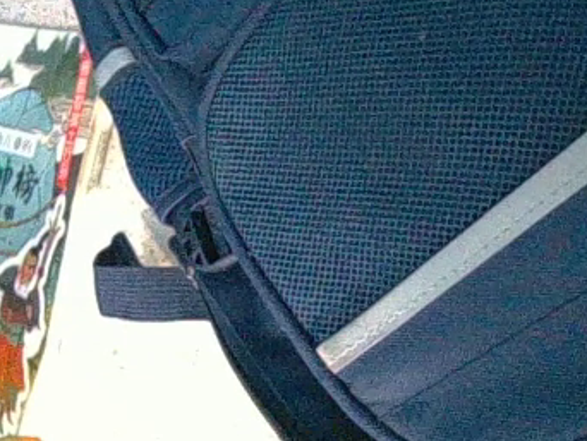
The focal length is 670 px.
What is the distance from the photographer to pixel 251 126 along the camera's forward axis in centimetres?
21.9

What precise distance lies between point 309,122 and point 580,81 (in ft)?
0.268

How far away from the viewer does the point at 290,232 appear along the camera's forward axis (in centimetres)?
21.1

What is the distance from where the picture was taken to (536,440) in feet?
0.549

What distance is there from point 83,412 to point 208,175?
0.191 m

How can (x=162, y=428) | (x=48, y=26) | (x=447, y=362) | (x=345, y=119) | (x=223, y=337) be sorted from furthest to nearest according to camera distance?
1. (x=48, y=26)
2. (x=162, y=428)
3. (x=223, y=337)
4. (x=345, y=119)
5. (x=447, y=362)

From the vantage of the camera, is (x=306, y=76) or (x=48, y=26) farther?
(x=48, y=26)

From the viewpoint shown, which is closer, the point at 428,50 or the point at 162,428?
the point at 428,50

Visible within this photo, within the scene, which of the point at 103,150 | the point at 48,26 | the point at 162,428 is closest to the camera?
the point at 162,428

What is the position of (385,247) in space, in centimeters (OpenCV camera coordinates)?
(2.6, 0.8, 19.1)

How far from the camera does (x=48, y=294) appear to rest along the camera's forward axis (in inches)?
15.12

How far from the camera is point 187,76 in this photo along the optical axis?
0.263m

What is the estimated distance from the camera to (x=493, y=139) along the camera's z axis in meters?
0.173

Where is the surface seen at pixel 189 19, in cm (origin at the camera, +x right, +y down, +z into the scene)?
(-3.8, -7.6, 25.9)

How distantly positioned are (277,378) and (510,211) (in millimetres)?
117

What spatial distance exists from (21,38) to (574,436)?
389 millimetres

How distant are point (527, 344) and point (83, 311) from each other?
262mm

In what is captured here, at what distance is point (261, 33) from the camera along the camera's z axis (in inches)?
8.65

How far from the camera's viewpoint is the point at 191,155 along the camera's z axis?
0.278 metres

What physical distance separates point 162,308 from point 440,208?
163 millimetres

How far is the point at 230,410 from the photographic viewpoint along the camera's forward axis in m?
0.300

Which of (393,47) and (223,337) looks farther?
(223,337)

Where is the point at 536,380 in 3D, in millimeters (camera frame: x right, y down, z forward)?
(63, 41, 167)
